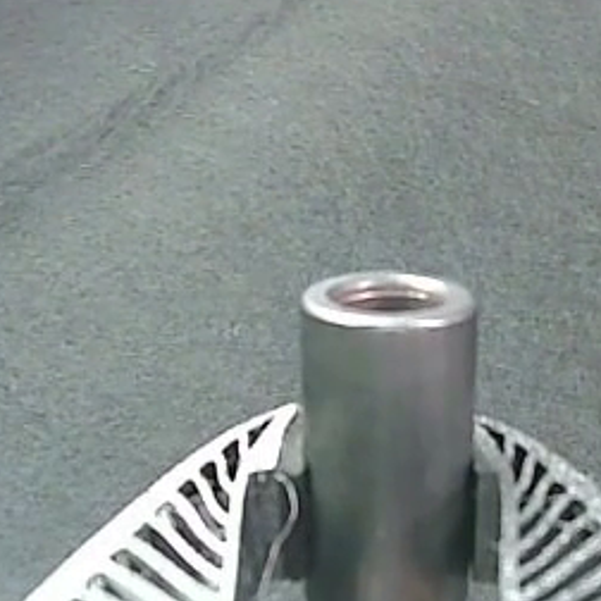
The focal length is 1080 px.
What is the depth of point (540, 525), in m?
0.11
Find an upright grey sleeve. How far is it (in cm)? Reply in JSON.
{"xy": [389, 442], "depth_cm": 11.7}
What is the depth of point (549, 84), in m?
0.37
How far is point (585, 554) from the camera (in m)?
0.10
